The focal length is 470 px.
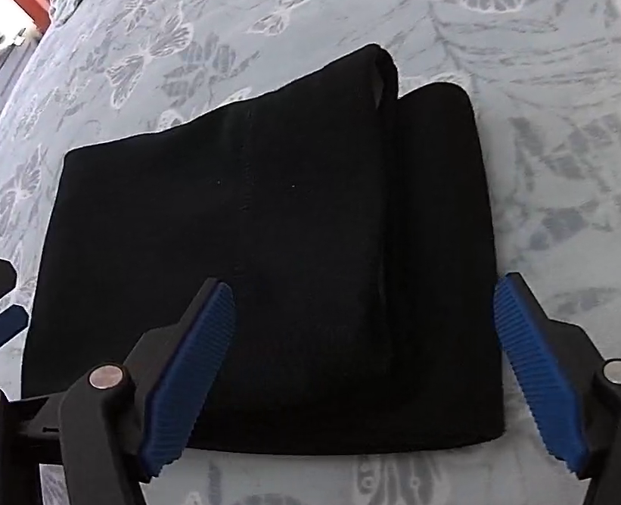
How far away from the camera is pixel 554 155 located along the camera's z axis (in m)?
0.200

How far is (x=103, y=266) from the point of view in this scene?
282mm

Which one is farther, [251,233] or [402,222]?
[251,233]

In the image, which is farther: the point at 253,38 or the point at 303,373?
the point at 253,38

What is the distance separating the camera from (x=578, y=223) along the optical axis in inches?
7.20

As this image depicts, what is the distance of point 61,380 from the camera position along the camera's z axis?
0.888 ft

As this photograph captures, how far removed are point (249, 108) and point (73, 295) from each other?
173 millimetres

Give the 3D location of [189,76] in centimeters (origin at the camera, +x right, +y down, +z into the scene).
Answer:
(-12.1, -16.5, 41.8)

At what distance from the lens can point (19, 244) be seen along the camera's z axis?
47.3cm

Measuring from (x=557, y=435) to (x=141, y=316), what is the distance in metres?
0.224

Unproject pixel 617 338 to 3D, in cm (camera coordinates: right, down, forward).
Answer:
(12.0, 4.1, 15.7)

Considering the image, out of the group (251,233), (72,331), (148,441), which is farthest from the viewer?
(72,331)

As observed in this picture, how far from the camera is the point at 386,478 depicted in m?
0.185

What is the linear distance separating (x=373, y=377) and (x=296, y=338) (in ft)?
0.110

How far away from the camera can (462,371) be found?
16.1 cm

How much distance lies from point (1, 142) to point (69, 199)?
22.20 inches

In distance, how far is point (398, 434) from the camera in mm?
166

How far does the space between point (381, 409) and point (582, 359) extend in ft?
0.331

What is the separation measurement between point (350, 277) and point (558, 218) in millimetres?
99

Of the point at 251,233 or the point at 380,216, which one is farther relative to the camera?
the point at 251,233

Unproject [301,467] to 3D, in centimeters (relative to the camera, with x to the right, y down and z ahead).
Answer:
(-0.7, 10.4, 20.8)

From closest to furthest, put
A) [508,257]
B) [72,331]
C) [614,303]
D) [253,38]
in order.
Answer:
[614,303] < [508,257] < [72,331] < [253,38]

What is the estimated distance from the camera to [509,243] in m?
0.198
